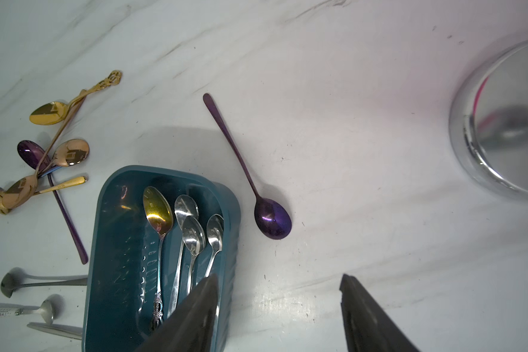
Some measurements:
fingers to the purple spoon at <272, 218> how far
It measures 14.5 cm.
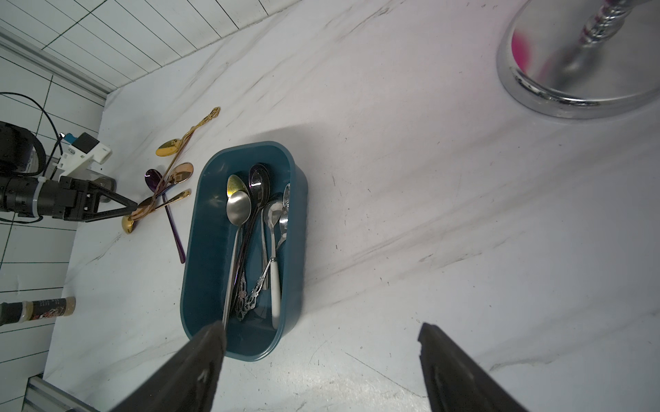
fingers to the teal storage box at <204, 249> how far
It measures 29.7 cm.
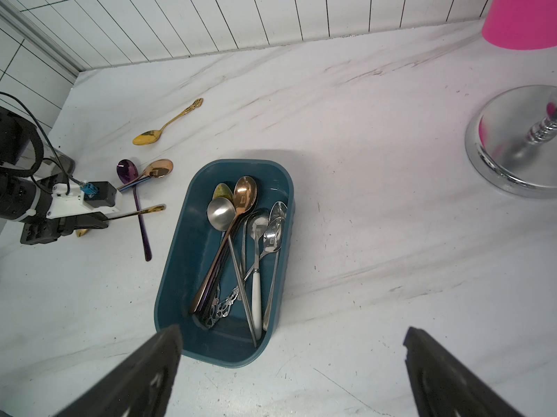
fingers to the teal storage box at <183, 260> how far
It measures 29.5 cm.
